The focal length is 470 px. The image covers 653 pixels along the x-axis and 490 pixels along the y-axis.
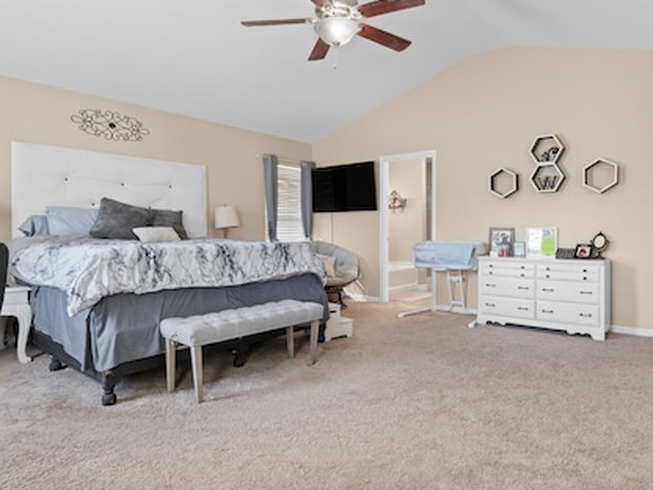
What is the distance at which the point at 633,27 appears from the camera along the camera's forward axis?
12.6ft

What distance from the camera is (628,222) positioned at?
455cm

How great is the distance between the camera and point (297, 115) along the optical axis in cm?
621

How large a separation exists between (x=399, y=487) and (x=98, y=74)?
14.6 ft

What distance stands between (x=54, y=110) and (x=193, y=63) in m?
1.41

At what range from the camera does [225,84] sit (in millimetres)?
5154

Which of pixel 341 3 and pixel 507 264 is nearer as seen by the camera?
pixel 341 3

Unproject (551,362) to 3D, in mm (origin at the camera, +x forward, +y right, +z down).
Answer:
(3669, 1792, 922)

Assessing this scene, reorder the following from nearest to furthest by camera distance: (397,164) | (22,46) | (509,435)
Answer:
(509,435) → (22,46) → (397,164)

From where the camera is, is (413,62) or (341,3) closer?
(341,3)

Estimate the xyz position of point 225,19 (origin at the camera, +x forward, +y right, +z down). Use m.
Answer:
(4.05, -0.87, -1.96)

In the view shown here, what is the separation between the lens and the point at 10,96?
171 inches

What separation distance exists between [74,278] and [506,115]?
15.2 ft

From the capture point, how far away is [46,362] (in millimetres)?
3840

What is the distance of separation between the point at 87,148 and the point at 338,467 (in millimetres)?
4182

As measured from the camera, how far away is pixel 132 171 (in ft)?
16.8

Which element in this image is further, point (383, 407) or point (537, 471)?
point (383, 407)

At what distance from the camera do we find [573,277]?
4.52m

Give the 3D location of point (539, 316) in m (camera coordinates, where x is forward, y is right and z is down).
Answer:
(4.74, 2.19, 0.73)

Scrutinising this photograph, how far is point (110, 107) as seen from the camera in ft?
16.5

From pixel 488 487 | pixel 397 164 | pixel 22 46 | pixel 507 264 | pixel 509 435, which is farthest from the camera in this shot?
pixel 397 164

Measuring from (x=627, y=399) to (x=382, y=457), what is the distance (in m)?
1.72

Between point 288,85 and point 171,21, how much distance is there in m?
1.72
